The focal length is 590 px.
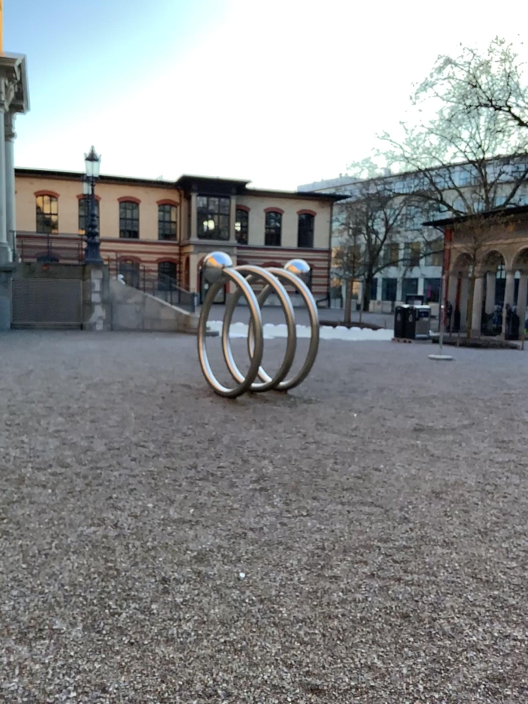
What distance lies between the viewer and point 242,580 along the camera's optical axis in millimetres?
3229

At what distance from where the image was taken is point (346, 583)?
3252 mm

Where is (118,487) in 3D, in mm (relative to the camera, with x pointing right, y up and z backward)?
(-1129, -1112, -4590)

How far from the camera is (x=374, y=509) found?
4406 mm

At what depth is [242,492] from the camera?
15.2 ft

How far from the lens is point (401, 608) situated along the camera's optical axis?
3.02 metres

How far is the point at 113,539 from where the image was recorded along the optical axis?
3.68 metres

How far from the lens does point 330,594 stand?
3.12 m

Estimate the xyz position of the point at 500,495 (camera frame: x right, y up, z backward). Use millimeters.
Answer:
(1922, -1219, -4758)

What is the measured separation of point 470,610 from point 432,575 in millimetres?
380

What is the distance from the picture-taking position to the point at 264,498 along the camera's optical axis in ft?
14.9

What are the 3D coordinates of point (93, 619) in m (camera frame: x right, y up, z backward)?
(-0.81, -1.31, -2.82)

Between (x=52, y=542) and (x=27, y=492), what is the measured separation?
946 mm

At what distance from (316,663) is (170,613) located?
0.76m

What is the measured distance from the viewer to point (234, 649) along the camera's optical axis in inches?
103
